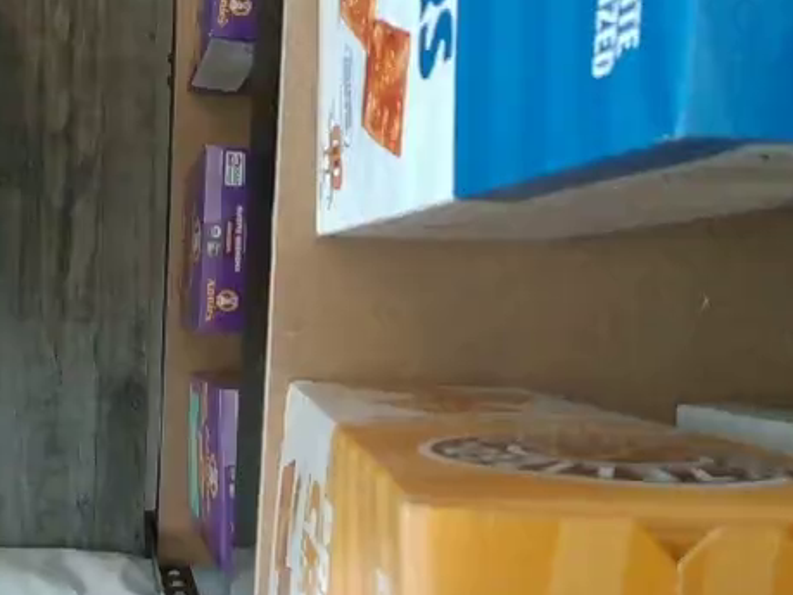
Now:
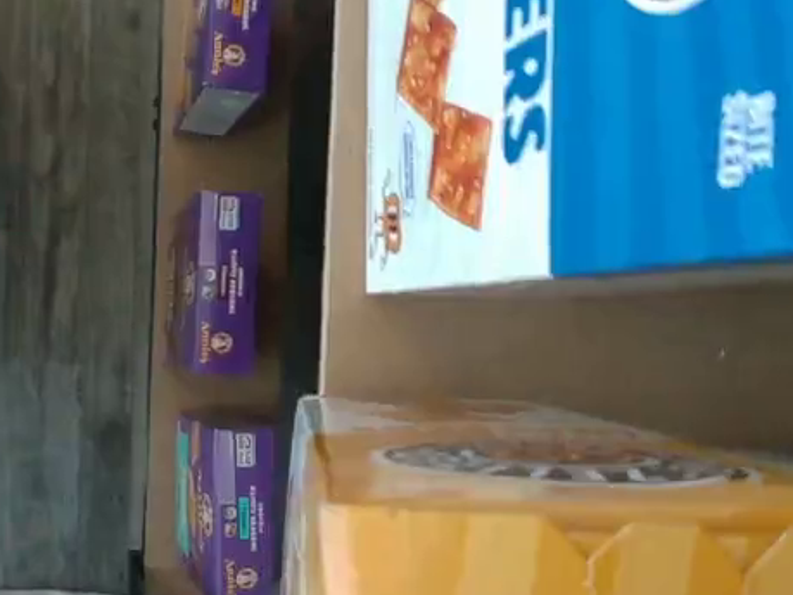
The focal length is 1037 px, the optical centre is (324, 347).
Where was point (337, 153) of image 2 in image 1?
[289, 85]
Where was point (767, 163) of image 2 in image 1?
[634, 42]
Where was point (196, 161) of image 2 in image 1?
[207, 118]
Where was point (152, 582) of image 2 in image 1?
[165, 542]
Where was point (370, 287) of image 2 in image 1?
[320, 229]
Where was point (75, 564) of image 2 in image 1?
[91, 524]
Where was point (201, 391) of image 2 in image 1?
[208, 351]
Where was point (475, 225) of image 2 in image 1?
[397, 151]
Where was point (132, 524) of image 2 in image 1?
[147, 485]
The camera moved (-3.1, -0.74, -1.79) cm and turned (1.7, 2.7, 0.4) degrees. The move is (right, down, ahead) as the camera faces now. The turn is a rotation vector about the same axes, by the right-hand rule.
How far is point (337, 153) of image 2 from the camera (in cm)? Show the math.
Same point in image 1: (289, 85)
Lens distortion: small
With the camera's turn undone = (289, 85) rotated by (-1.7, -2.7, -0.4) degrees = (239, 117)
Shift in x = 239 − 337 = -98 px
Pixels from centre = 239 − 324 = -85 px
Depth = (focal length × move right − pixels from centre × move ahead) ÷ shift = (1037 × (-3.1) − (-85) × (-1.79)) ÷ (-98) = (-3214.7 − 152.15) ÷ (-98) = -3366.85 ÷ (-98) = 34.4 cm
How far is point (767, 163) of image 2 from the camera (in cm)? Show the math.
Same point in image 1: (634, 42)
Lens distortion: small
With the camera's turn undone = (634, 42) rotated by (-1.7, -2.7, -0.4) degrees = (577, 77)
Shift in x = 577 − 767 = -190 px
Pixels from centre = 577 − 324 = 253 px
Depth = (focal length × move right − pixels from centre × move ahead) ÷ shift = (1037 × (-3.1) − 253 × (-1.79)) ÷ (-190) = (-3214.7 − (-452.87)) ÷ (-190) = -2761.83 ÷ (-190) = 14.5 cm
